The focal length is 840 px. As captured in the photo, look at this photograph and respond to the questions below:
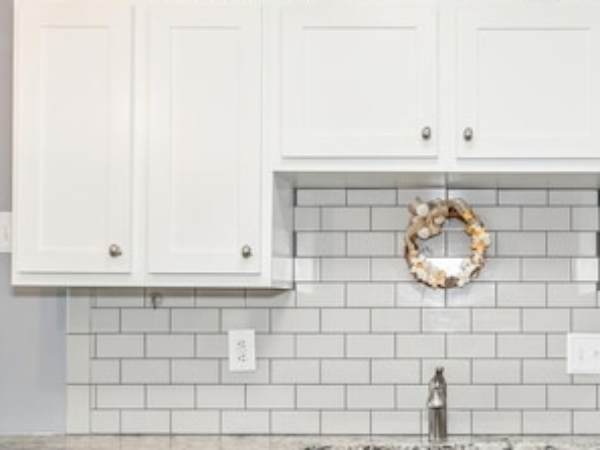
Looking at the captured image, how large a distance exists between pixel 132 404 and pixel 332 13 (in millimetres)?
1261

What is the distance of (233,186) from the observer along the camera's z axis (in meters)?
2.22

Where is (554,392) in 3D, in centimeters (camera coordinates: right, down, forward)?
(75, 49, 239)

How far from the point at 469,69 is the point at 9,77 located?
138cm

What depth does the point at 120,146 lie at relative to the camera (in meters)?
2.26

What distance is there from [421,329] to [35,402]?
3.83 feet

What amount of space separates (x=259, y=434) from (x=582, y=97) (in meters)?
1.31

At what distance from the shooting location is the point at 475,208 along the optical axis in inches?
96.7

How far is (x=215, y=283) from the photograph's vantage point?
87.1 inches

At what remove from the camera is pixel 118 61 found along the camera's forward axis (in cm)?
228

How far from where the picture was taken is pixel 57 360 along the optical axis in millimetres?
2543

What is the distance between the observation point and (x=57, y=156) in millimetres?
2273

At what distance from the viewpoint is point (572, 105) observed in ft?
7.06

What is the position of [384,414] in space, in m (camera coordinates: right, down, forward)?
(0.25, 0.56, 2.43)

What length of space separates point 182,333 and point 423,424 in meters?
0.76

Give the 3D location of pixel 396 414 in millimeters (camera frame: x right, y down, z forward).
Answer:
(286, 559, 2427)

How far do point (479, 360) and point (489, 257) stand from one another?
31cm

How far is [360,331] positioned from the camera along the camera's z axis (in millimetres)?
2465
